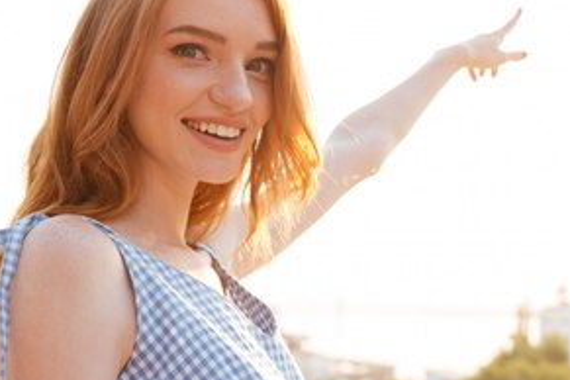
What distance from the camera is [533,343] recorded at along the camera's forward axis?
107ft

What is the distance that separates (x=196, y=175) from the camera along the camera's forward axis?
1.16 metres

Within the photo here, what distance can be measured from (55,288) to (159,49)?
0.85 feet

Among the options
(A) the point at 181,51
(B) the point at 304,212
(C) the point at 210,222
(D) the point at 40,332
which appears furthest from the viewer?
(B) the point at 304,212

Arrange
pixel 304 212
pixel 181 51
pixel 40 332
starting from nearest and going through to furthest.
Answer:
pixel 40 332
pixel 181 51
pixel 304 212

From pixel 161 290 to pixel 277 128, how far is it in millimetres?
287

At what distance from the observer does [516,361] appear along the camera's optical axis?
28825 millimetres

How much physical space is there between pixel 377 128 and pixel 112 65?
73cm

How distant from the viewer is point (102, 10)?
1094 millimetres

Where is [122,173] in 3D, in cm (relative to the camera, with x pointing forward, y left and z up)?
(111, 15, 2)

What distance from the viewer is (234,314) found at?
1144 mm

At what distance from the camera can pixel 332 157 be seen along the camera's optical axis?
1.71 meters

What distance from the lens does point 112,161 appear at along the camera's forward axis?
1.11 metres

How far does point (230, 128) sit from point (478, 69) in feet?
2.59

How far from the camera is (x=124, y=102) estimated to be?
3.59ft

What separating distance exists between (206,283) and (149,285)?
0.54ft

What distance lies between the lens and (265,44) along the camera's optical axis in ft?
3.83

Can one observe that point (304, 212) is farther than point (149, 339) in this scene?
Yes

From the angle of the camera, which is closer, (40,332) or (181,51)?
(40,332)

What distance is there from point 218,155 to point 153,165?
0.06m

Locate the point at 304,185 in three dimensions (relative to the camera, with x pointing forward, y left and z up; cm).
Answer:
(135, -2, 1)

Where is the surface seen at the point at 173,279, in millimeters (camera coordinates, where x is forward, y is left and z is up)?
(1078, 99, -79)

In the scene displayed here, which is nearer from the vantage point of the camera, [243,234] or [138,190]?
[138,190]
